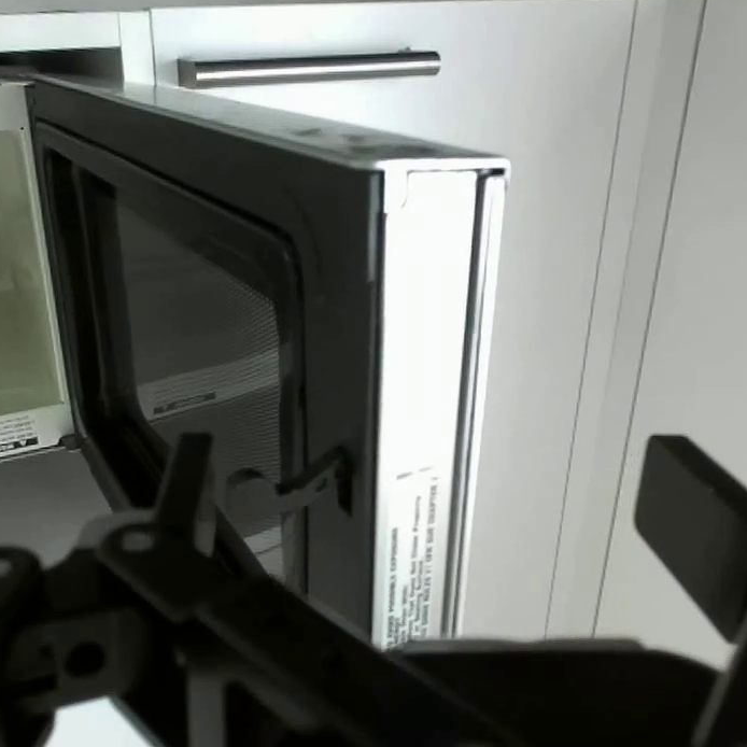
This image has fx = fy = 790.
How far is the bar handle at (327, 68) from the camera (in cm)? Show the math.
True size ≈ 17.6 cm
Edge pixels: (178, 74), (439, 65)
Size in the image = √((439 - 178)² + (74 - 65)²) = 261 px
Distance from the camera = focal length × true size / size in the image = 790 × 17.6 / 261 = 53.3 cm
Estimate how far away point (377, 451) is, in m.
0.196
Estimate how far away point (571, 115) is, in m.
0.626
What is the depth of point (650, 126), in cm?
66.1
